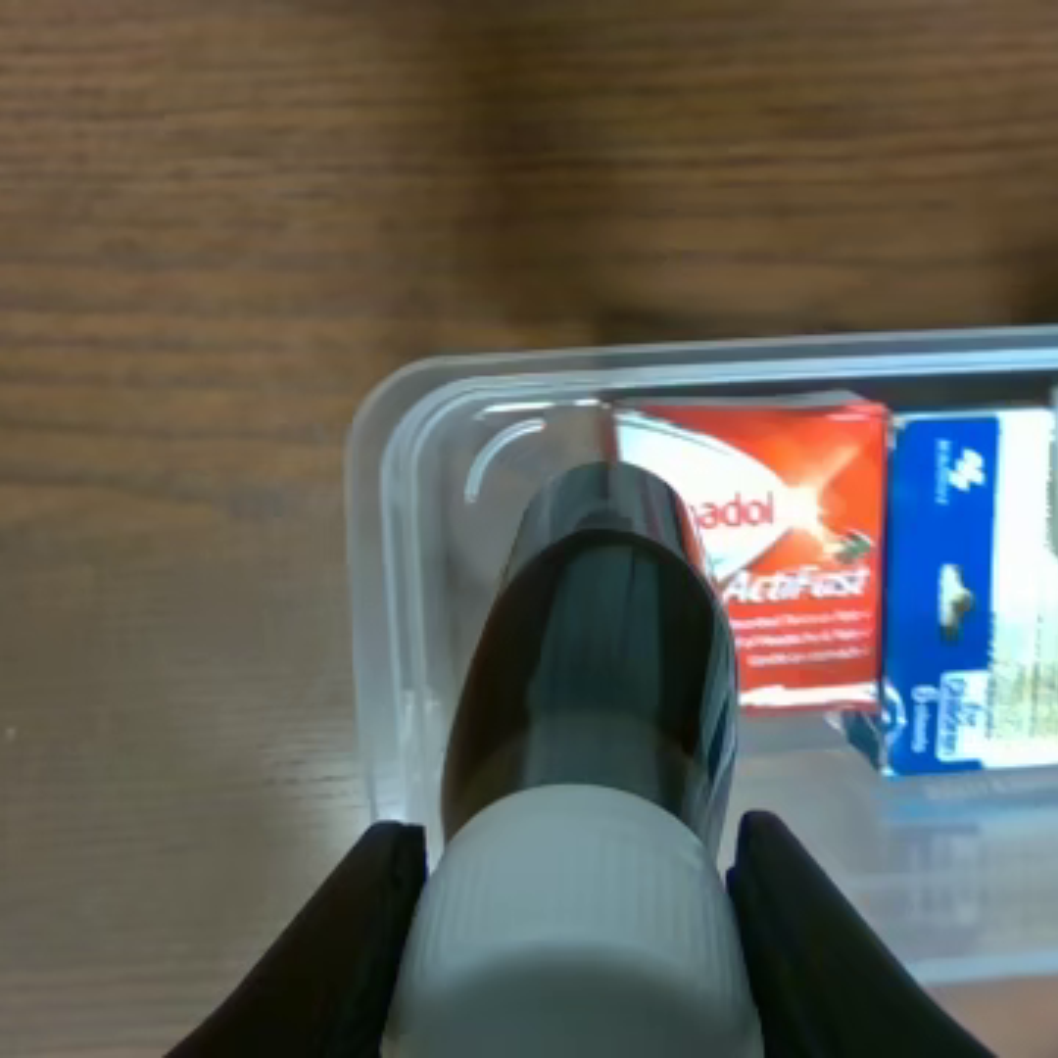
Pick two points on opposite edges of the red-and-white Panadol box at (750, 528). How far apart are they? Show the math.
Real size ≈ 7.9 cm
Edge pixels: (750, 401), (750, 706)
Size in the image = 706 - 401 = 305 px
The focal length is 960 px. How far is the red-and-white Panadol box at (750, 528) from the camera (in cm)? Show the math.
Depth = focal length * real size / size in the image = 960 * 7.9 / 305 = 24.9 cm
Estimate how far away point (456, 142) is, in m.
0.26
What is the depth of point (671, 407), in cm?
23.7
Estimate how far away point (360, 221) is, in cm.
26.5
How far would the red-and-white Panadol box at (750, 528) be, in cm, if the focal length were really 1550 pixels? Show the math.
Depth = focal length * real size / size in the image = 1550 * 7.9 / 305 = 40.1 cm
